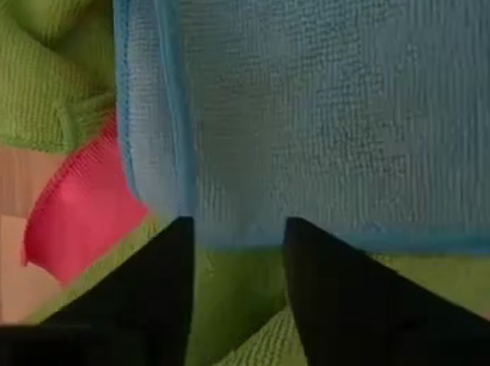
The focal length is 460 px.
Prompt: Need the left-right offset of the sky-blue microfiber towel at x=386, y=56 wrt the fingertips. Answer in centimeters. Answer in JSON. Positive means left.
Response: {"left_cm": -3.9}

Prompt: In this image, how far are the gripper's fingertips from the pink towel at x=86, y=213, in centimeters? Answer in JSON.
Response: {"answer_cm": 11.2}

Prompt: Along the approach direction, how far must the gripper still advance to reach the sky-blue microfiber towel at x=386, y=56, in centimeters? Answer in JSON.
Response: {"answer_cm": 3.0}

